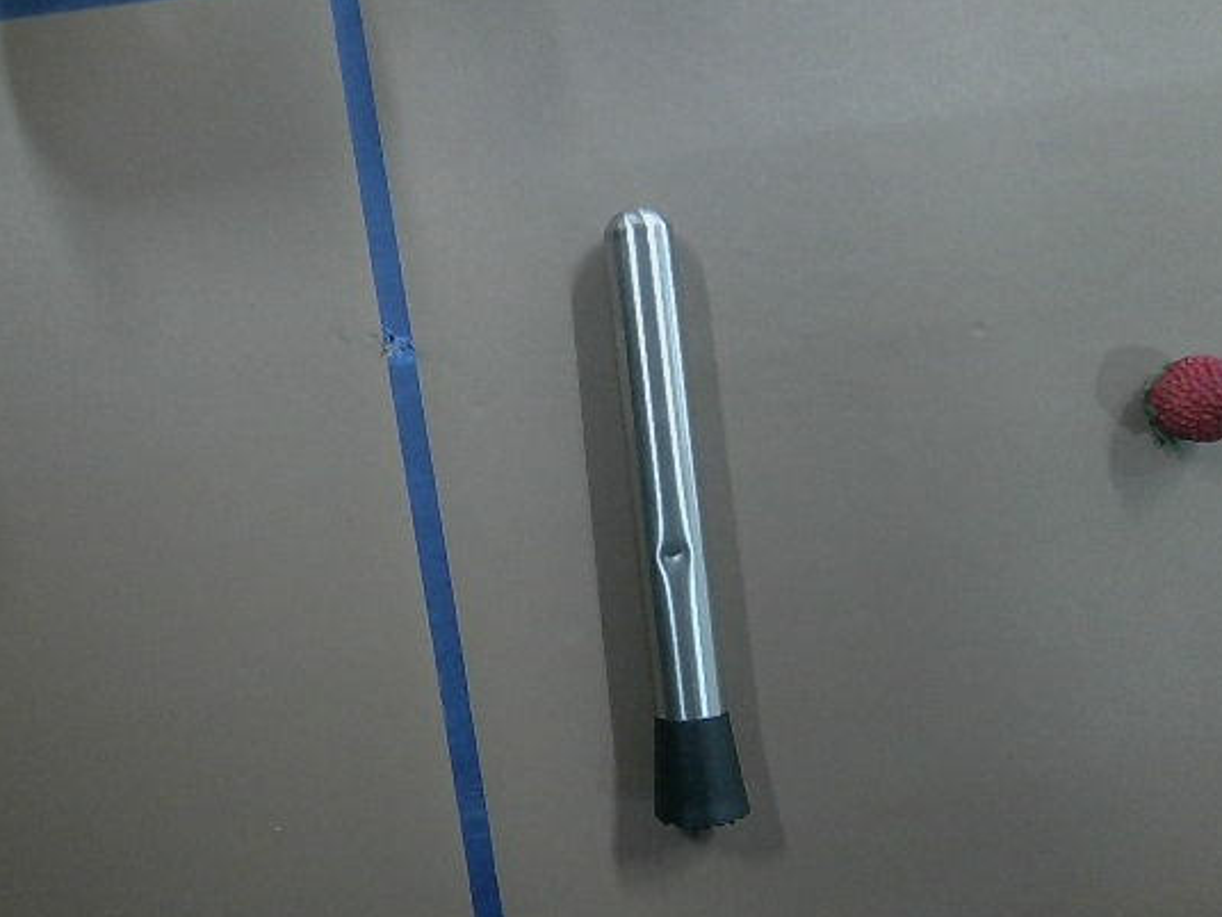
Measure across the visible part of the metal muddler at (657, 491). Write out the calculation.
True span ≈ 20.5 cm
Opposite edges: (619, 216), (704, 826)
Span in the image = √((704 − 619)² + (826 − 216)²) = 616 px
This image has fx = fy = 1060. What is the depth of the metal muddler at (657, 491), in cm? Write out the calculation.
Depth = focal length × true span / span in the image = 1060 × 20.5 / 616 = 35.3 cm
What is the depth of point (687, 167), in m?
0.374
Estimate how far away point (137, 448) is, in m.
0.362
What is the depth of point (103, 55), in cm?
36.0
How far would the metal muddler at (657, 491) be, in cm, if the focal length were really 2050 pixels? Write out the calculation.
Depth = focal length × true span / span in the image = 2050 × 20.5 / 616 = 68.2 cm
